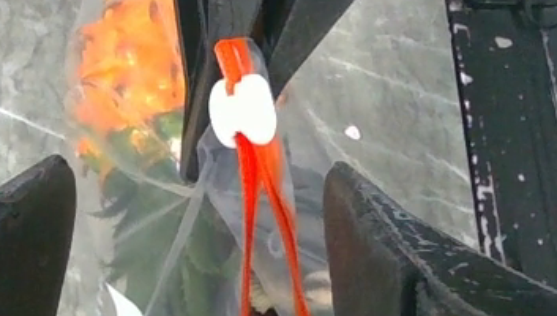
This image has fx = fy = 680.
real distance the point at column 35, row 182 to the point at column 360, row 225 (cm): 5.9
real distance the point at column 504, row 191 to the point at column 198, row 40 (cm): 29.6
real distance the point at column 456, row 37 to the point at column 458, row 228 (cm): 13.9
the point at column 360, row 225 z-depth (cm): 10.9
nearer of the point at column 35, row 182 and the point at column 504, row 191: point at column 35, row 182
